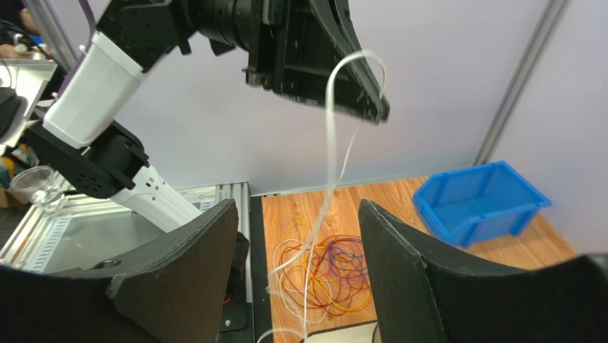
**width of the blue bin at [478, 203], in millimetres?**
That'd be about 176 millimetres.

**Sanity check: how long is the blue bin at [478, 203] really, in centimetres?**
It measures roughly 26 centimetres.

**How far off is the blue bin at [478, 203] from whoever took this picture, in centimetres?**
The blue bin at [478, 203] sits about 81 centimetres away.

